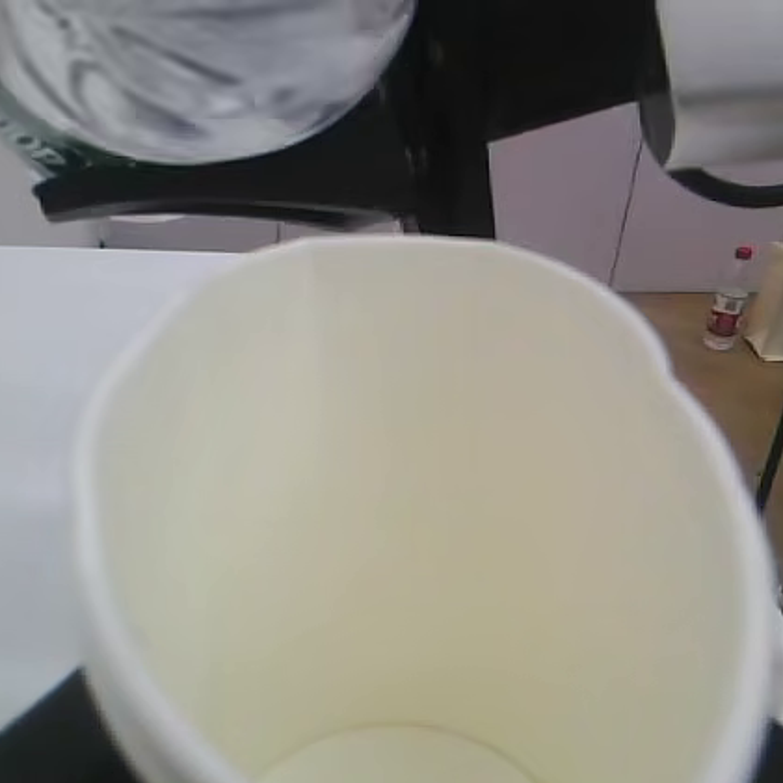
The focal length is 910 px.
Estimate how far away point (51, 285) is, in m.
0.460
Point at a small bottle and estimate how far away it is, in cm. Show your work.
Position in the image: (731, 298)
Opposite edges: (716, 348), (747, 246)
Apparent span = sqrt((747 - 716)**2 + (348 - 246)**2) = 107 px
Real span ~ 21.5 cm
Depth = focal length * real span / apparent span = 910 * 21.5 / 107 = 182.9 cm
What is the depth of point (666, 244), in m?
2.011
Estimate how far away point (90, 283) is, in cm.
46.4
